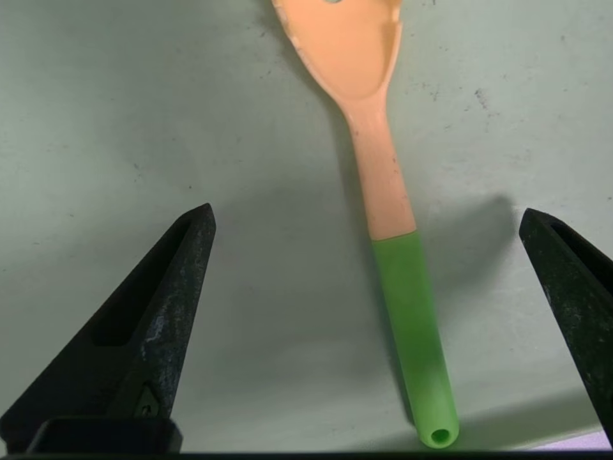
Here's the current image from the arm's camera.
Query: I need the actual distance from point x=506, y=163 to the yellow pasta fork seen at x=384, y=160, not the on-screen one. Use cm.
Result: The vector from point x=506, y=163 to the yellow pasta fork seen at x=384, y=160 has a length of 4.2 cm.
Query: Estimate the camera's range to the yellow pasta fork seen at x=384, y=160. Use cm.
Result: The range from the camera to the yellow pasta fork seen at x=384, y=160 is 11.7 cm.
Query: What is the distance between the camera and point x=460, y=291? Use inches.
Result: From where the picture was taken, point x=460, y=291 is about 5.3 in away.
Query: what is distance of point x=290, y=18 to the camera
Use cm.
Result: The z-distance from the camera to point x=290, y=18 is 11.4 cm.
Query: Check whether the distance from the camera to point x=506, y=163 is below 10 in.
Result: Yes
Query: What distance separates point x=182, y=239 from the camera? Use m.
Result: Relative to the camera, point x=182, y=239 sits at a depth of 0.105 m.
